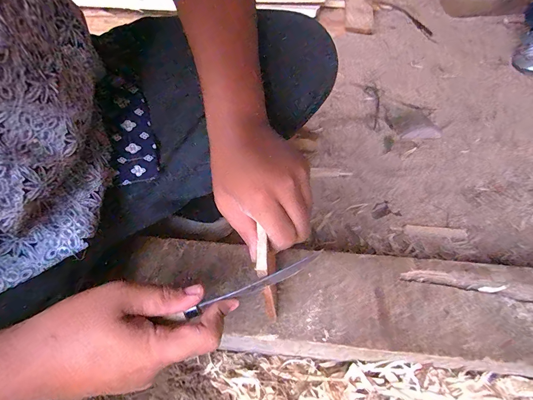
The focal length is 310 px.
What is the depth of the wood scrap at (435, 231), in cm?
60.5
